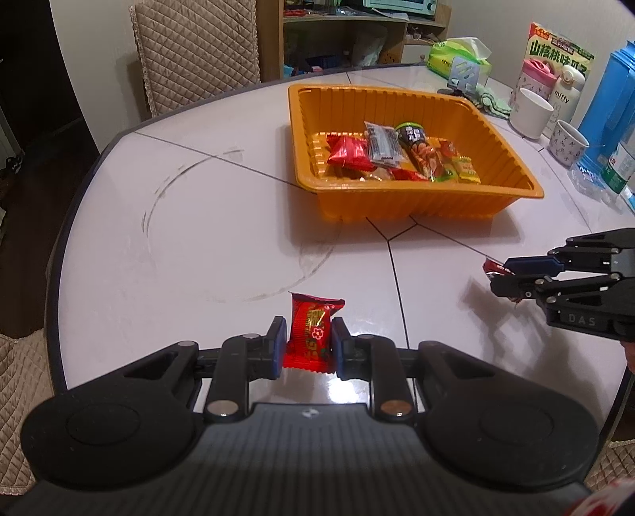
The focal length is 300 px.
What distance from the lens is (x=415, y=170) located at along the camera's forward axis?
13.74 inches

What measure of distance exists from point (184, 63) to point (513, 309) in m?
1.11

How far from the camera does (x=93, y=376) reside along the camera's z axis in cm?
19.1

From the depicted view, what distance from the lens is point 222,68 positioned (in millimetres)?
894

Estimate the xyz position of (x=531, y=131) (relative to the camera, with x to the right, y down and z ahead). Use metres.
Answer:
(0.448, -0.243, 0.439)

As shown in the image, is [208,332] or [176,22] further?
[176,22]

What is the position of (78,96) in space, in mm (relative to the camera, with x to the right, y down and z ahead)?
(-958, -638, 811)

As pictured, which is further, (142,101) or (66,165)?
(66,165)

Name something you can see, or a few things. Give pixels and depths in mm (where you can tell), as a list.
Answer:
- orange tray [436, 198]
- bright red candy packet [310, 333]: 146 mm
- blue jug [611, 103]
- white table [198, 237]: 281 mm

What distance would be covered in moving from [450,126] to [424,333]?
32.5cm

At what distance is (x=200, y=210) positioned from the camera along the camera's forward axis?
0.995 feet

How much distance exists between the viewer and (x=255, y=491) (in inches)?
1.45

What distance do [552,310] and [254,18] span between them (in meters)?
1.15

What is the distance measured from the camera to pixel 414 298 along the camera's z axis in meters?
0.25

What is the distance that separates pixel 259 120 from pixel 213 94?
28.48 inches

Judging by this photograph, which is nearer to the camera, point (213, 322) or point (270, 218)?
point (213, 322)

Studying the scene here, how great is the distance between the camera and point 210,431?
0.169 feet

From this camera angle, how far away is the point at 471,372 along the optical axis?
0.07m
